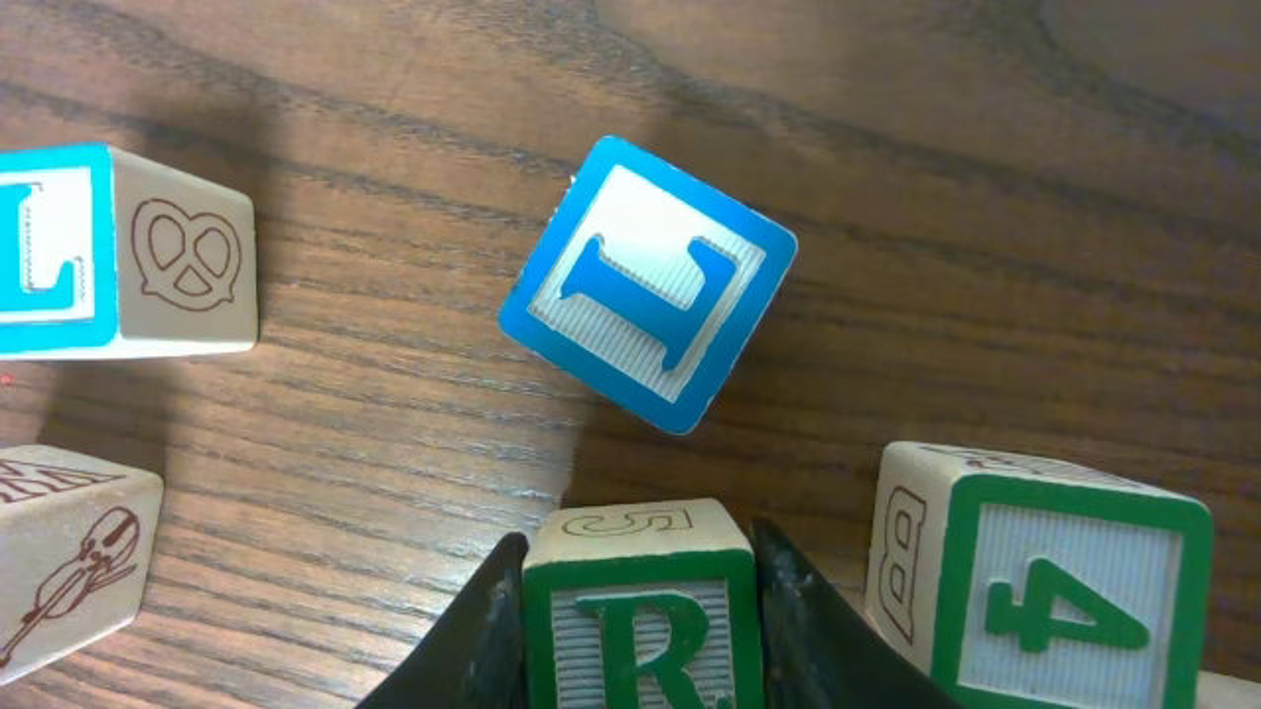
how wide the blue-framed block near x=597, y=278 is? Answer: 0.030 metres
